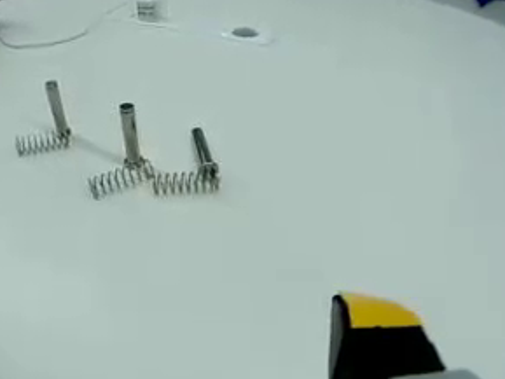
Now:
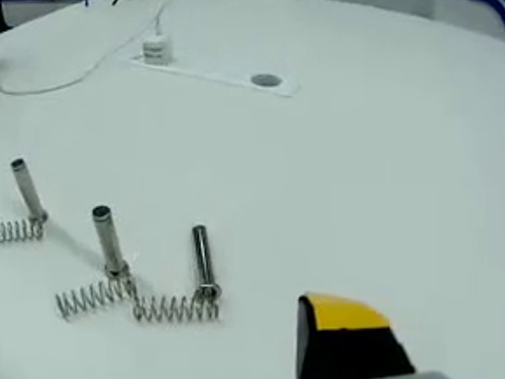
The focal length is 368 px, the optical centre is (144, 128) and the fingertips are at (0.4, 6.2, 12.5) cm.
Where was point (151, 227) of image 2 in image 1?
[158, 133]
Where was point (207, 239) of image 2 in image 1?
[204, 138]
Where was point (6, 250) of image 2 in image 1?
[38, 157]
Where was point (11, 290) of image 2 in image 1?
[45, 187]
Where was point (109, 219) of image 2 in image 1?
[132, 113]
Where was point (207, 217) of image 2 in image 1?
[202, 121]
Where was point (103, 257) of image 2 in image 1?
[124, 151]
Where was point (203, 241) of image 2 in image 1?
[201, 140]
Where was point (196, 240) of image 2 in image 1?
[195, 138]
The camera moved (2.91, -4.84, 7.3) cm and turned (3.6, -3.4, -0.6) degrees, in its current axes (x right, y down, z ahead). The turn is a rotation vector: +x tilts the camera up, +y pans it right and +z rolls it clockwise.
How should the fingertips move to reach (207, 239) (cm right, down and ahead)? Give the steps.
Same point in image 1: (204, 138)
Lens distortion: small
With the camera's turn undone = (204, 138) rotated by (-3.6, 3.4, 0.6) degrees = (227, 162)
Parallax in y = 162 − 239 = -77 px
Pixels from centre = 162 − 128 = 34 px
Depth = (focal length × move down − pixels from centre × move ahead) / parallax = (368 × (-4.84) − 34 × 7.3) / (-77) = (-1781.12 − 248.2) / (-77) = -2029.32 / (-77) = 26.4 cm
Right of the camera ≈ 4.7 cm
Down from the camera ≈ 8.3 cm
Offset = (right, down, depth) − fingertips = (4.7, 8.3, 26.4) − (0.4, 6.2, 12.5) = (4.3, 2.1, 13.9) cm
Between the fingers? no
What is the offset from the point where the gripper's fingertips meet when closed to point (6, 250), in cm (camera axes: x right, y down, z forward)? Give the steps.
Same point in image 1: (38, 157)
Lens distortion: too large to triangulate
Estimated depth ≈ 26.3 cm
Right of the camera ≈ -10.9 cm
Down from the camera ≈ 9.6 cm
Offset = (right, down, depth) − fingertips = (-10.9, 9.6, 26.3) − (0.4, 6.2, 12.5) = (-11.3, 3.4, 13.8) cm
Between the fingers? no
